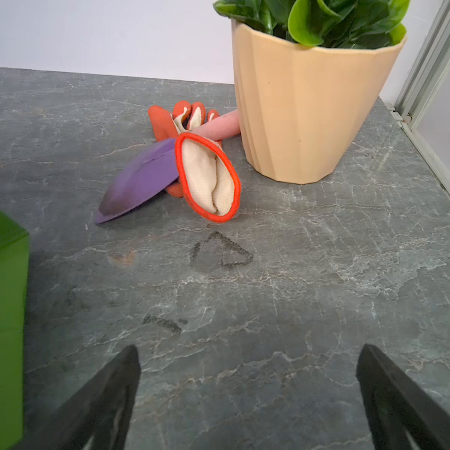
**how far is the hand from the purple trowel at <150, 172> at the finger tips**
The fingertips are 177 millimeters from the purple trowel at <150, 172>.

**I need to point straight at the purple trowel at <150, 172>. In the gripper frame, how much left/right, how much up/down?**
Aligning the claw with the purple trowel at <150, 172> in gripper coordinates takes 88 millimeters left and 23 millimeters up.

